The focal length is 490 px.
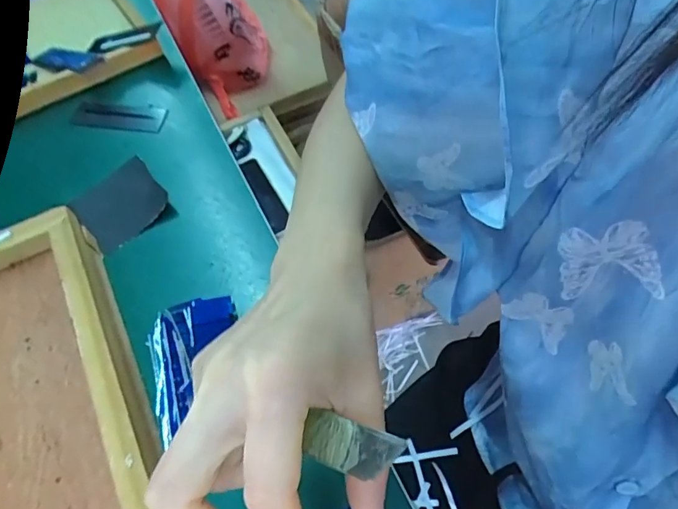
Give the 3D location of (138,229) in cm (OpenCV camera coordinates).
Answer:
(-16.0, -2.0, 41.1)

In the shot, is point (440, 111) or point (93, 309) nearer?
point (440, 111)

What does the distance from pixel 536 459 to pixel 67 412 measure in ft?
0.969

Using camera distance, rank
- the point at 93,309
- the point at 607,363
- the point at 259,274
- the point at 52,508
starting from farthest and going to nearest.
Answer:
the point at 259,274 → the point at 93,309 → the point at 52,508 → the point at 607,363

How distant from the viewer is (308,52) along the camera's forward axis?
108.4 centimetres

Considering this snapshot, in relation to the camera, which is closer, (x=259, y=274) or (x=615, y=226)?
(x=615, y=226)

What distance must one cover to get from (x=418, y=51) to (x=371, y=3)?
1.90 inches

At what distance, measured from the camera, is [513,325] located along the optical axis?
27.3 centimetres

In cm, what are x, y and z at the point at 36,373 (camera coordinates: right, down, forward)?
(-19.1, 7.6, 32.6)

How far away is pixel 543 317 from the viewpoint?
25.7 cm

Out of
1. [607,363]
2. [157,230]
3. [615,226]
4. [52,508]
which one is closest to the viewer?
[615,226]

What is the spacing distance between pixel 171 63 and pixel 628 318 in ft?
1.585

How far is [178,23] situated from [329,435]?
34.29 inches

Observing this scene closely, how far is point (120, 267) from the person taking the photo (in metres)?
0.402

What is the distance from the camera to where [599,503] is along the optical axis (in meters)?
0.287

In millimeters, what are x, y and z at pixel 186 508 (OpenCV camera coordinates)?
(-52, 86, 170)

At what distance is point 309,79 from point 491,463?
38.11 inches

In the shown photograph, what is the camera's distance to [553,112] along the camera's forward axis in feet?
0.621

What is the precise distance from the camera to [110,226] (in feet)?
1.353

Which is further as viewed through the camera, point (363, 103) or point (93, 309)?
point (93, 309)

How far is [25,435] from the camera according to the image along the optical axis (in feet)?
1.002

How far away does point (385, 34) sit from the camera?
238 millimetres

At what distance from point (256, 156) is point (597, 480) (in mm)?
696
